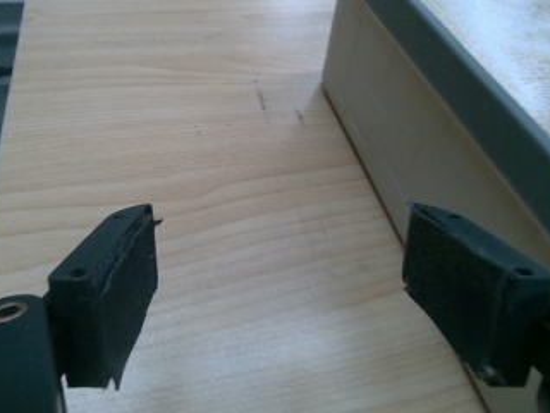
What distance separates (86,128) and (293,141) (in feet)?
0.38

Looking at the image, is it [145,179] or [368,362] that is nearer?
[368,362]

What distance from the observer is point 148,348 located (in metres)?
0.14

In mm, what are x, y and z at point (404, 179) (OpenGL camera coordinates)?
(57, 12, -171)

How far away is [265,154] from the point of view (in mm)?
207

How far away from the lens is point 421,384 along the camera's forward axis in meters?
0.15

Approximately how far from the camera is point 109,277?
0.07m

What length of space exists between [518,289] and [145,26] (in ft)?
0.91

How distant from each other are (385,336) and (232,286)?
0.220ft

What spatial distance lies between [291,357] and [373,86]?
5.01 inches

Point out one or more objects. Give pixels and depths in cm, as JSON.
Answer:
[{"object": "basket wall", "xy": [428, 147], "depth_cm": 15.0}]

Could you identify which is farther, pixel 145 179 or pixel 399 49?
pixel 145 179

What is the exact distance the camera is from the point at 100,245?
7.3 centimetres

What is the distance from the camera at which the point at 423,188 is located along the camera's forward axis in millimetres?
159

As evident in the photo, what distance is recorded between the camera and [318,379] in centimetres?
14.5

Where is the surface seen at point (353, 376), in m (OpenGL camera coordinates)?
(0.030, -0.066, -0.147)

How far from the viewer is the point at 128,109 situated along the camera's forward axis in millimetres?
211

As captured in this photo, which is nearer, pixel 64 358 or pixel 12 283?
pixel 64 358
